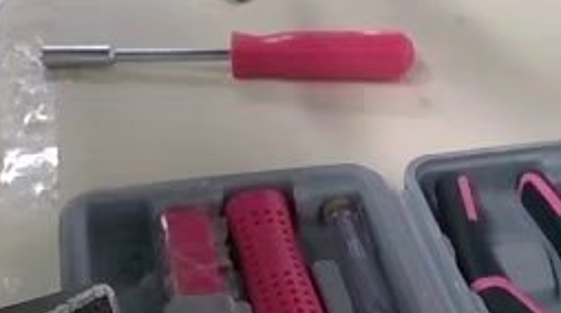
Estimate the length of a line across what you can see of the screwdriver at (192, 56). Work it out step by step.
Physical size ~ 18.0 cm
Endpoints: (43, 56), (414, 56)
Size in pixels = 414 - 43 = 371 px
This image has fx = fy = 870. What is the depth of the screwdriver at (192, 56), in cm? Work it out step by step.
Depth = focal length * physical size / size in pixels = 870 * 18.0 / 371 = 42.2 cm
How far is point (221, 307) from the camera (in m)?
0.285
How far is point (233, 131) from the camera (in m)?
0.384
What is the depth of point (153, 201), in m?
0.325
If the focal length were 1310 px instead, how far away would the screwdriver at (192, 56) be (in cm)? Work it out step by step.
Depth = focal length * physical size / size in pixels = 1310 * 18.0 / 371 = 63.6 cm
